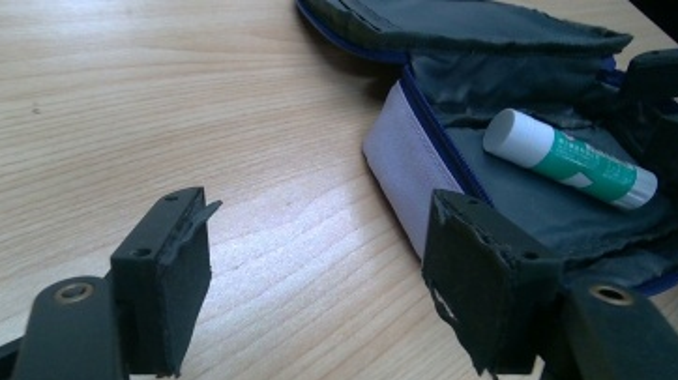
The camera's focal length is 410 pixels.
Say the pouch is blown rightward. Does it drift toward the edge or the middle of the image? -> The edge.
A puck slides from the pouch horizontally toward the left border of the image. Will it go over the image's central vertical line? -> Yes.
